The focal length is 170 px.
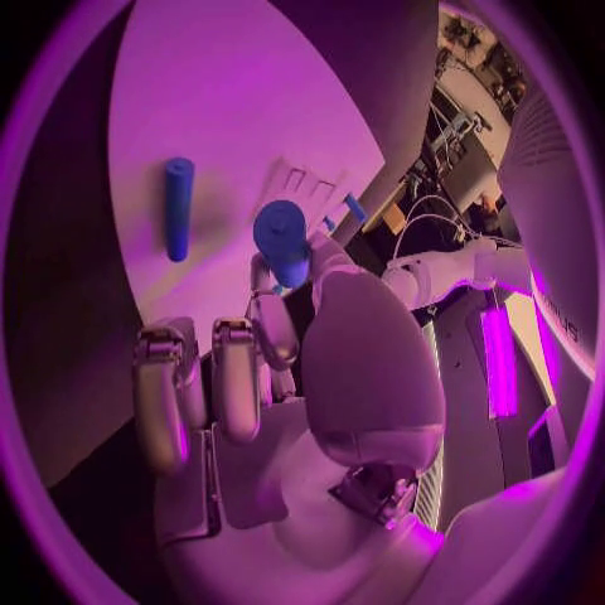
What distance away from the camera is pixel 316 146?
0.126 m

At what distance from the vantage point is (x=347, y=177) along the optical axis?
208mm

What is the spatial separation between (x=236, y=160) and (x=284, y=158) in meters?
0.042

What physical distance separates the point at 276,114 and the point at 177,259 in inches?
3.70

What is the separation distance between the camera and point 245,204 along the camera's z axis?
0.403 feet

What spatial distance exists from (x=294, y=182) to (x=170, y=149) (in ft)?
0.301

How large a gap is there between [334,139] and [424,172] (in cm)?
74.6

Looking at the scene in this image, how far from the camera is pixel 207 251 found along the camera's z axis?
5.04 inches

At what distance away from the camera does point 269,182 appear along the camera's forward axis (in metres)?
0.123

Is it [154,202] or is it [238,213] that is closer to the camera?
[154,202]

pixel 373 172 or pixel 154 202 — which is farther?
pixel 373 172

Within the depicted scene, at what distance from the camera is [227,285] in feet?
0.637

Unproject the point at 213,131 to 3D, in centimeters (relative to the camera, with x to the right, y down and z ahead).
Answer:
(-4.4, -7.1, 6.5)

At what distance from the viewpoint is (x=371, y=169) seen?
24.9 cm

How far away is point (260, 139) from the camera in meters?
0.088

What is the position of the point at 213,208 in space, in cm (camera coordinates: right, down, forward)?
(-5.8, -5.2, 10.3)

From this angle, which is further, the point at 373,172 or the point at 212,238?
the point at 373,172
